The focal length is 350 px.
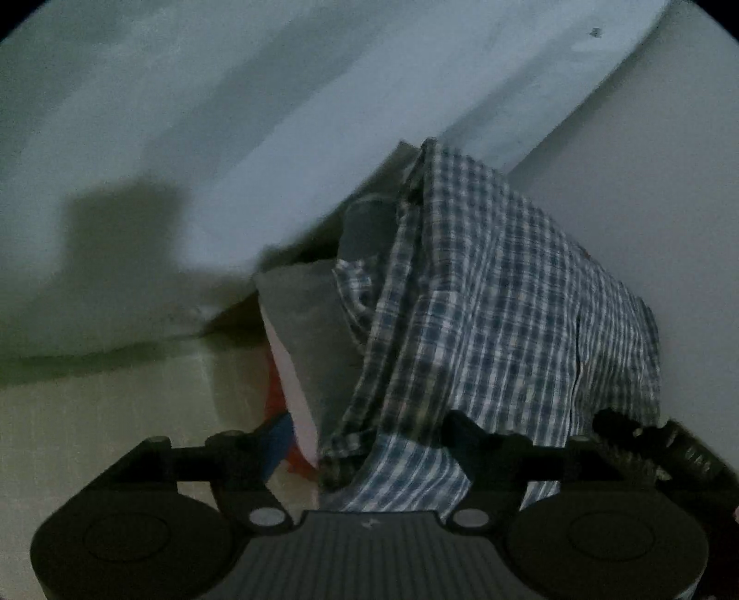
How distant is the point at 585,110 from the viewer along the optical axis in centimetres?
29.8

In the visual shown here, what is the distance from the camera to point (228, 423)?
12.42 inches

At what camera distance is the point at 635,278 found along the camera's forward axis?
303mm

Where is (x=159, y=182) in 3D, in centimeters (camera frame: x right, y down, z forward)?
(-14.1, -9.7, 17.7)

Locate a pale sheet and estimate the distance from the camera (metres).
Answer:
[231, 116], 0.166 metres

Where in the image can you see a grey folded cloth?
(314, 323)

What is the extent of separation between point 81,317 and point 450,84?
0.38 m

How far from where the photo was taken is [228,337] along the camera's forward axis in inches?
15.16

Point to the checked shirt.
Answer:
[485, 323]

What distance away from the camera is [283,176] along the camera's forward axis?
22.7cm

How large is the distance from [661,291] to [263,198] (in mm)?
403

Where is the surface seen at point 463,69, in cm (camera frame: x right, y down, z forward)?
(6.8, -20.1, 20.3)

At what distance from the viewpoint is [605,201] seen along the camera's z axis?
311 millimetres

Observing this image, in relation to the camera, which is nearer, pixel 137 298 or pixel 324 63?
pixel 324 63

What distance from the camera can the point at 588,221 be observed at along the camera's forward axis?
13.01 inches

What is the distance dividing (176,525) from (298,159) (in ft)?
0.77

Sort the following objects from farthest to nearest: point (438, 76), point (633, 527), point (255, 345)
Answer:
point (255, 345) > point (438, 76) > point (633, 527)

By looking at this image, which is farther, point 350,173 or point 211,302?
point 211,302

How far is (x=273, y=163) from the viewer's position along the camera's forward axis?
0.21m

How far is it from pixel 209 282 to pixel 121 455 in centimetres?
18.2
